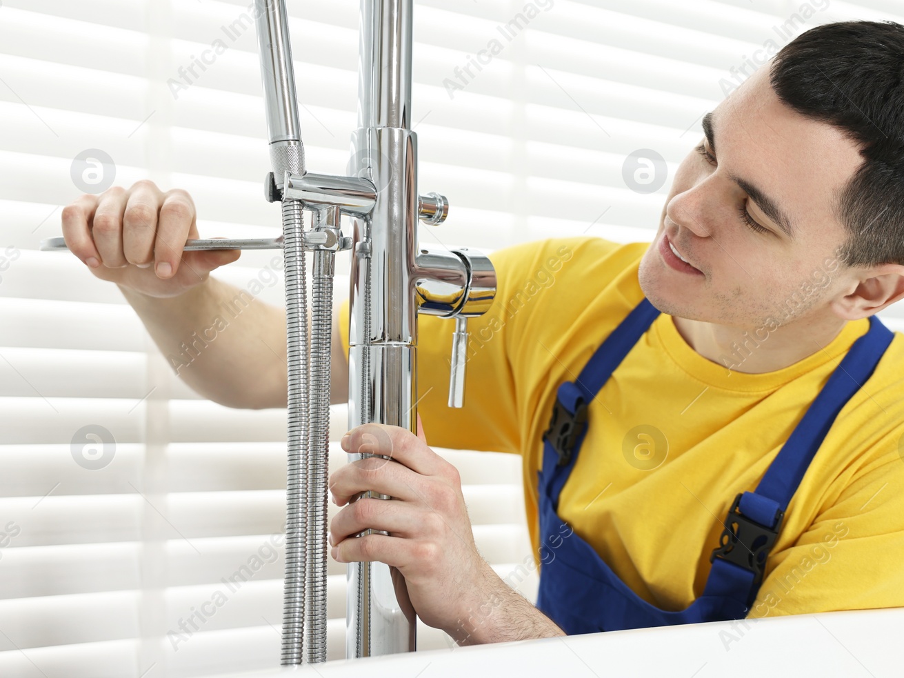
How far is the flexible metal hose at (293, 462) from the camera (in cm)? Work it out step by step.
Edge pixels: (296, 199), (293, 664)
Physical span ~ 32.0 cm
Span in pixels = sqrt((296 - 293)**2 + (664 - 199)**2) = 465 px
Focal length ~ 810 px
Distance = focal length * physical span / span in pixels = 810 * 32.0 / 465 = 55.7 cm
